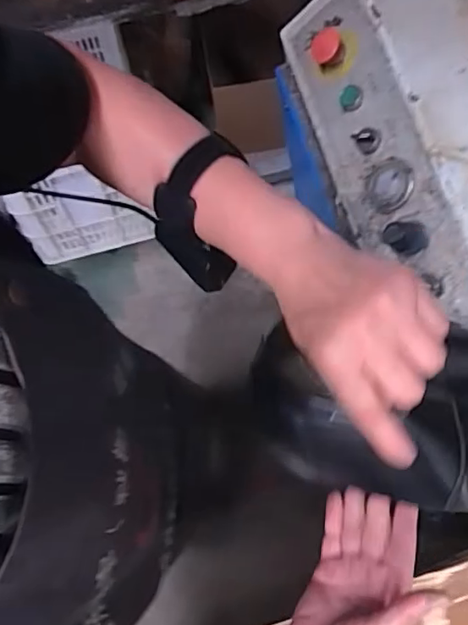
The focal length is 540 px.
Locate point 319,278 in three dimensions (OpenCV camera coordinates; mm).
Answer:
(52, -20, 331)

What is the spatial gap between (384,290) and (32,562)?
23.5cm

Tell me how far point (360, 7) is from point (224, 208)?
451 millimetres

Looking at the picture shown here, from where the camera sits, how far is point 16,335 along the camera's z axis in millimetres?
286

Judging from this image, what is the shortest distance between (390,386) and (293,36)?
59.2 centimetres

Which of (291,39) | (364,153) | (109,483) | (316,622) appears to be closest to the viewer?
(109,483)

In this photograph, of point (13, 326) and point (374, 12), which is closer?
point (13, 326)

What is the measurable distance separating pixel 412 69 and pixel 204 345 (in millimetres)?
898

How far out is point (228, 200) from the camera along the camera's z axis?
366 mm

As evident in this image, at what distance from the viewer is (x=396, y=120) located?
25.21 inches

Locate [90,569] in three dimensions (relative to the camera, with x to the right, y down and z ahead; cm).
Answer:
(-8.8, 15.8, 32.6)

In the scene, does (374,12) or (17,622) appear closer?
(17,622)

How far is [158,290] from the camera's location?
1521mm

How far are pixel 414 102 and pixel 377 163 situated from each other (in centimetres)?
7.5

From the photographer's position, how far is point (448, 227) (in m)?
0.587

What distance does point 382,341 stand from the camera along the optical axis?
29.6 centimetres

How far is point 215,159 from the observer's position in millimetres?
368

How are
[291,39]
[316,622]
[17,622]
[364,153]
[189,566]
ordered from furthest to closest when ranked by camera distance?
[189,566] → [291,39] → [364,153] → [316,622] → [17,622]

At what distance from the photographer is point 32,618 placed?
0.285 meters

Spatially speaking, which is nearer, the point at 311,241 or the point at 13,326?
the point at 13,326

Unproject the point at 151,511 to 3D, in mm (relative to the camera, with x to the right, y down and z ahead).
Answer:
(-65, 156, 421)

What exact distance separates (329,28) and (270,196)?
1.426 feet

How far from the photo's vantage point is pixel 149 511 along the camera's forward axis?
1.369ft
